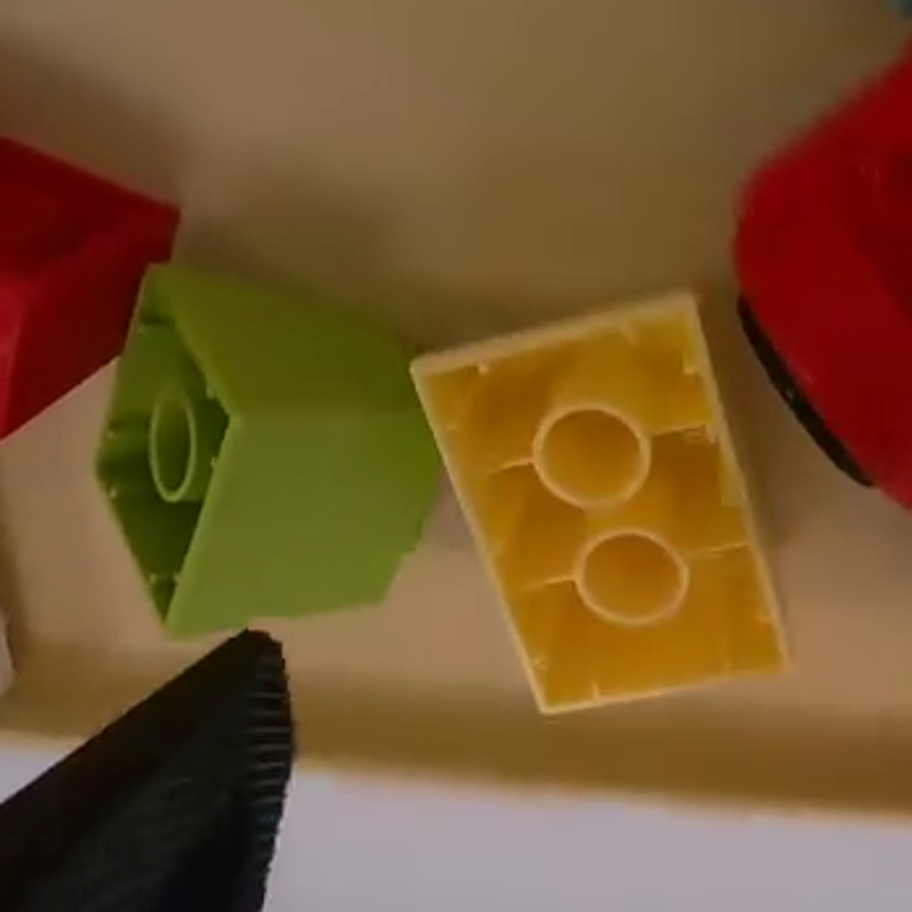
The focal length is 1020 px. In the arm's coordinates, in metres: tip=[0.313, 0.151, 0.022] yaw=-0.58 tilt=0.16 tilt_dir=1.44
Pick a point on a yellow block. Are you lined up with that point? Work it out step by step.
Yellow block: at (578, 432)
Where the gripper would land: (625, 534)
Gap right in the image ≈ -0.005 m
Gap up in the image ≈ 0.012 m
Image right, in the arm's axes = (cos(yaw), sin(yaw)) = (cos(-0.58), sin(-0.58)) = (0.836, -0.548)
Image up, in the arm's axes = (-sin(yaw), cos(yaw)) = (0.548, 0.836)
Move = gap right × image right + gap up × image up = -0.005 × (0.836, -0.548) + 0.012 × (0.548, 0.836) = (0.002, 0.013) m
New position = tip + move = (0.313, 0.151) + (0.002, 0.013) = (0.315, 0.164) m
Distance to move = √(0.002² + 0.013²) = 0.013 m
Lined up (within 0.02 m)? 0.013 < 0.02, so yes
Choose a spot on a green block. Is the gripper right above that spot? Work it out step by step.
Green block: at (265, 466)
Where the gripper would land: (625, 534)
Gap right in the image ≈ -0.039 m
Gap up in the image ≈ 0.012 m
Image right, in the arm's axes = (cos(yaw), sin(yaw)) = (cos(-0.58), sin(-0.58)) = (0.836, -0.548)
Image up, in the arm's axes = (-sin(yaw), cos(yaw)) = (0.548, 0.836)
Move = gap right × image right + gap up × image up = -0.039 × (0.836, -0.548) + 0.012 × (0.548, 0.836) = (-0.026, 0.031) m
New position = tip + move = (0.313, 0.151) + (-0.026, 0.031) = (0.287, 0.182) m
Distance to move = √((-0.026)² + 0.031²) = 0.040 m
Lined up (within 0.02 m)? 0.040 ≥ 0.02, so no
